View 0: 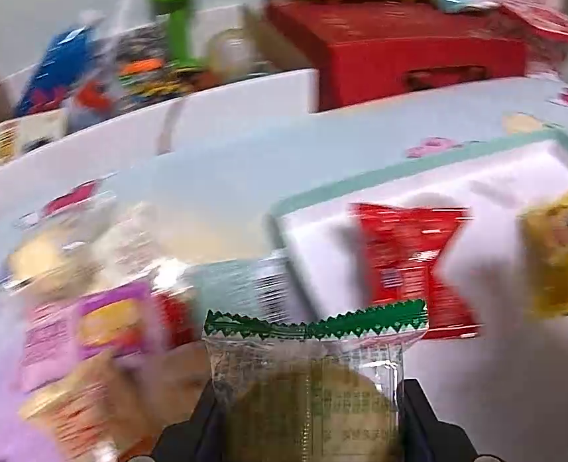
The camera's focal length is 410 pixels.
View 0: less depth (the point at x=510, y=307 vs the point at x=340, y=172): the point at x=510, y=307
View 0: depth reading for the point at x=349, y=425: 93mm
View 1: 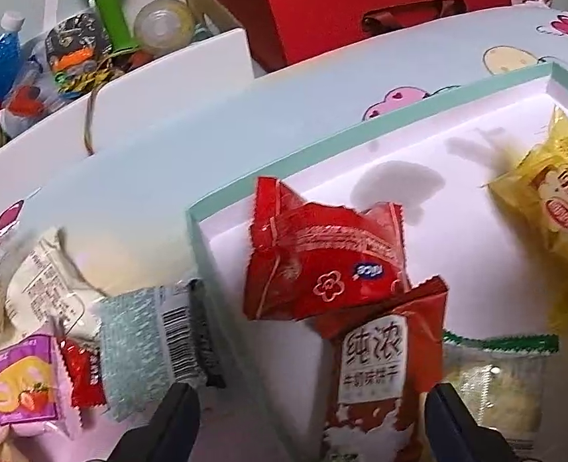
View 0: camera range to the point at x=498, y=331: 223mm
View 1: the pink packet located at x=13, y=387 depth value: 160mm
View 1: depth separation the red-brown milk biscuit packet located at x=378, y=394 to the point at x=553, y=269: 50mm
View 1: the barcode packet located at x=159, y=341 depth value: 173mm
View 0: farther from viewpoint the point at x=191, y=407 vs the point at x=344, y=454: the point at x=191, y=407
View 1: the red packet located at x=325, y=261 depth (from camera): 162mm
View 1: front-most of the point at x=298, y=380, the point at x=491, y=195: the point at x=298, y=380
